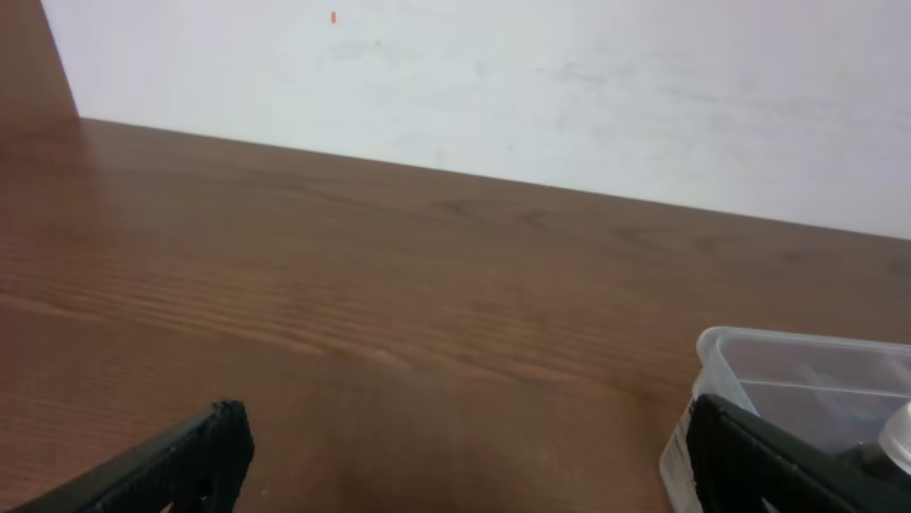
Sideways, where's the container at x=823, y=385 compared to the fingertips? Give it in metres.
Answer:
0.206 m right
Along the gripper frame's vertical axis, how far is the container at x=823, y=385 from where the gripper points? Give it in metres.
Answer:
0.106 m down
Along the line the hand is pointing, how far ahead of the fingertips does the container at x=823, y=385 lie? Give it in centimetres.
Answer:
13.0 cm
